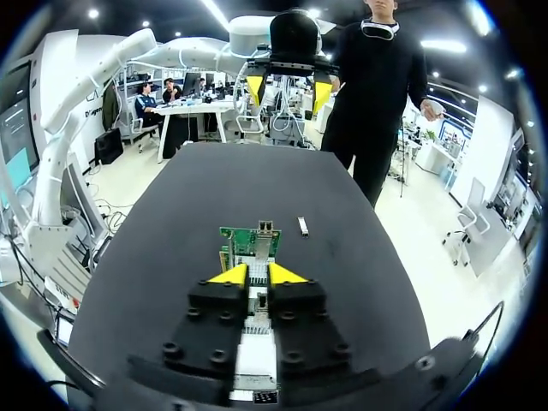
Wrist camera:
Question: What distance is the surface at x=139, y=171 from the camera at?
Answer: 201.9 cm

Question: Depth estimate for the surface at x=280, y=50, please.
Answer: 20.1 cm

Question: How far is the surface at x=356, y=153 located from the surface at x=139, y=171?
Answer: 246.7 cm

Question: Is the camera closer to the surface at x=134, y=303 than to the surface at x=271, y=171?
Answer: yep

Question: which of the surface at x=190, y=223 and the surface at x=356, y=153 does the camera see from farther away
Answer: the surface at x=356, y=153

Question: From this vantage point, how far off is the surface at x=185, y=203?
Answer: 43.2 cm

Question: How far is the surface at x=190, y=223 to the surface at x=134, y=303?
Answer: 21.7 cm

